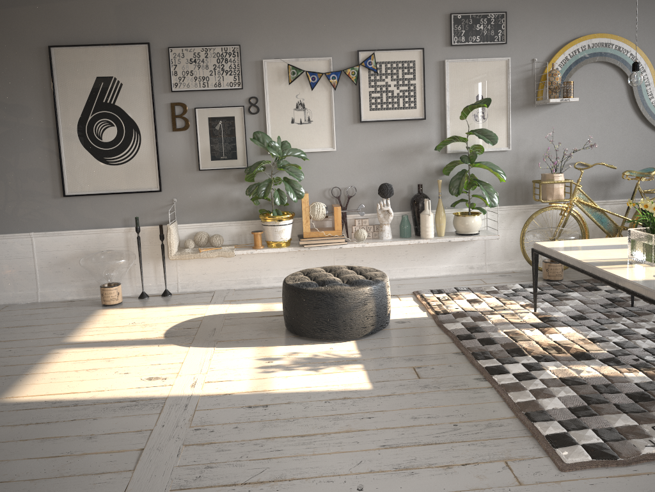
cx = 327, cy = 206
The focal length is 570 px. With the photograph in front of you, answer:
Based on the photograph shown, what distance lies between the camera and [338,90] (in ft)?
15.9

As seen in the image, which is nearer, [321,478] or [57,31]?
[321,478]

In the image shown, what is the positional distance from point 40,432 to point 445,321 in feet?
7.92

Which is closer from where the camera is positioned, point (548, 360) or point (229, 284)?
point (548, 360)

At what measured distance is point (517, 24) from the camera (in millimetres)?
4917

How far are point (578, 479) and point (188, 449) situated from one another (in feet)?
5.01

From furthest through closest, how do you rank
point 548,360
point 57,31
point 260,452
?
point 57,31 → point 548,360 → point 260,452

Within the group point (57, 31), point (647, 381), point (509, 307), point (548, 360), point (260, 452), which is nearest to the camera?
point (260, 452)

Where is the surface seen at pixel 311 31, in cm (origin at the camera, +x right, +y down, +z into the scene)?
(-13, -149, 478)

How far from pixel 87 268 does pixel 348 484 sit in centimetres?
311

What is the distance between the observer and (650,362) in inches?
117

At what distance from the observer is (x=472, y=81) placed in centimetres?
492

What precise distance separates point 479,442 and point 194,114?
3.49m

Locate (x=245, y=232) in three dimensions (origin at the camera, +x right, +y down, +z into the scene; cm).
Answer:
(-71, 22, 494)

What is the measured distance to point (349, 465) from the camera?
220 cm

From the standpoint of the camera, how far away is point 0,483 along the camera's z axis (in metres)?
2.19

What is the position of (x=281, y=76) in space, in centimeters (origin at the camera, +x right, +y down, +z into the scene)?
(-39, -110, 479)

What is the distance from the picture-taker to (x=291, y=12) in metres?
4.75

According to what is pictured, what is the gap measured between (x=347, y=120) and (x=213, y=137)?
3.80 feet

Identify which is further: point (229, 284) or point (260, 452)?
point (229, 284)

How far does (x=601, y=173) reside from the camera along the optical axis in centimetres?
513

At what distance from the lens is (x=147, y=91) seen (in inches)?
186

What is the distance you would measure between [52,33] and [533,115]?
13.6 ft
